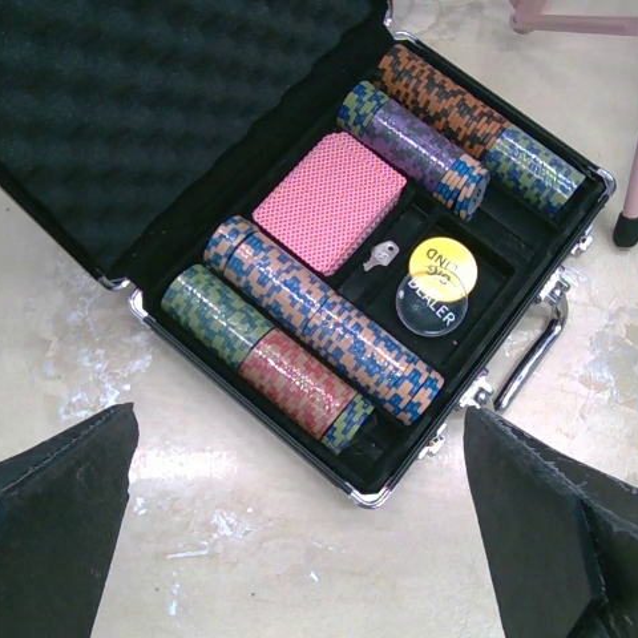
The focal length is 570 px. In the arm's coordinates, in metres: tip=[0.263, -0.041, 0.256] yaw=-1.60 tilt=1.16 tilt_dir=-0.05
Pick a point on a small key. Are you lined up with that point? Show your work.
Small key: at (386, 249)
Spot straight below the gripper: (294, 473)
Gap right in the picture ≈ 0.063 m
Gap up in the picture ≈ 0.160 m
Picture right, in the arm's axes = (cos(yaw), sin(yaw)) = (cos(-1.60), sin(-1.60)) = (-0.029, -1.000)
Picture up, in the arm's axes = (-sin(yaw), cos(yaw)) = (1.000, -0.029)
Move = gap right · picture right + gap up · picture up = 0.063 · (-0.029, -1.000) + 0.160 · (1.000, -0.029) = (0.158, -0.068) m
Goal = tip + move = (0.263, -0.041) + (0.158, -0.068) = (0.421, -0.109) m
Length of the move = √(0.158² + (-0.068)²) = 0.172 m
Lined up (within 0.02 m)? 0.172 ≥ 0.02, so no
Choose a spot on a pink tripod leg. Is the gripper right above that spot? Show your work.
Pink tripod leg: at (629, 225)
Spot straight below the gripper: (294, 473)
Gap right in the picture ≈ 0.245 m
Gap up in the picture ≈ 0.180 m
Picture right, in the arm's axes = (cos(yaw), sin(yaw)) = (cos(-1.60), sin(-1.60)) = (-0.029, -1.000)
Picture up, in the arm's axes = (-sin(yaw), cos(yaw)) = (1.000, -0.029)
Move = gap right · picture right + gap up · picture up = 0.245 · (-0.029, -1.000) + 0.180 · (1.000, -0.029) = (0.173, -0.250) m
Goal = tip + move = (0.263, -0.041) + (0.173, -0.250) = (0.436, -0.291) m
Length of the move = √(0.173² + (-0.250)²) = 0.304 m
Lined up (within 0.02 m)? 0.304 ≥ 0.02, so no
